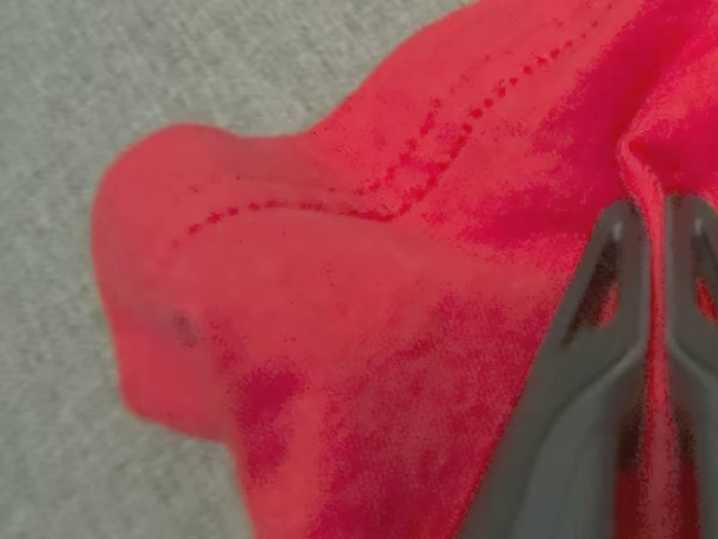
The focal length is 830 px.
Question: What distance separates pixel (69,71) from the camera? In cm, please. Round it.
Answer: 13cm

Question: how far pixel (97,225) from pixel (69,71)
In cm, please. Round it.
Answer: 3cm

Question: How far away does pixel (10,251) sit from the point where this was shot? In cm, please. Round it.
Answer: 13cm

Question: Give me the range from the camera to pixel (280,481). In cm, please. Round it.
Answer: 10cm

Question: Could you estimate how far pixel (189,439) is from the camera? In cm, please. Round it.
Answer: 11cm

